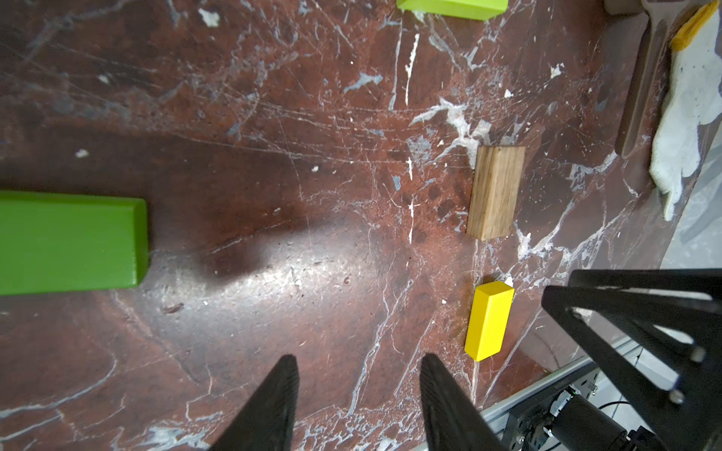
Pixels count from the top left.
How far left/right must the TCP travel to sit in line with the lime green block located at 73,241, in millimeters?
95 millimeters to the left.
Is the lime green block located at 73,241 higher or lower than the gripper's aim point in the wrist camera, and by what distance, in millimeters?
46 millimeters up.
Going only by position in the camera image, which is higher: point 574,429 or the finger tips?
The finger tips.
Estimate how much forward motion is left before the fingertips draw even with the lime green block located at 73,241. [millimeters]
~10 millimeters.
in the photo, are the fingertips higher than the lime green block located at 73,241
No.
